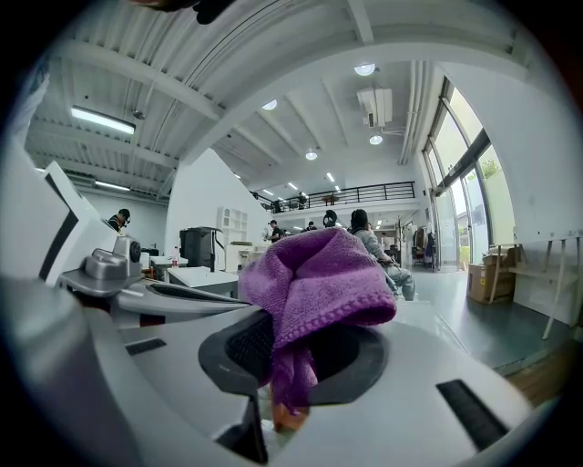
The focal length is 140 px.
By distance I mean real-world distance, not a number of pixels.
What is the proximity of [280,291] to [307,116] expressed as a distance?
6.712 meters

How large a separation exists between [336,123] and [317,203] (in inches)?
155.51

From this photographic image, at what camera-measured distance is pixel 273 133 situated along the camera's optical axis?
556.3 centimetres

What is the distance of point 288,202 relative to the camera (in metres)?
7.766

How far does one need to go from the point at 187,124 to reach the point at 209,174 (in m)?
1.890

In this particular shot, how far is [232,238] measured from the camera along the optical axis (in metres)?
4.019

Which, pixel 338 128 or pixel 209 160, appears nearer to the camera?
pixel 209 160

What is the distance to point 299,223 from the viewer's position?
7.371 metres

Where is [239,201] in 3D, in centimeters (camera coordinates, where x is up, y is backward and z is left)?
(114.1, -440.5, 187.6)

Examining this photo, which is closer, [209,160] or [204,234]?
[204,234]

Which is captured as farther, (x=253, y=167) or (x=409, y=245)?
(x=253, y=167)

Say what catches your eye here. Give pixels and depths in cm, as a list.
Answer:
- cloth [319,275]: 8.5 cm

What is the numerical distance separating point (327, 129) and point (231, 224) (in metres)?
5.681

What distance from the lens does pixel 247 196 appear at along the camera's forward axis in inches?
187.83

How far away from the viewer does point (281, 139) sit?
5858 millimetres

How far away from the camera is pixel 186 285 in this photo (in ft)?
2.596

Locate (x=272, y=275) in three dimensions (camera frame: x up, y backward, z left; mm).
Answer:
(-27, -89, 14)

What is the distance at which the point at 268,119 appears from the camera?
4653 millimetres
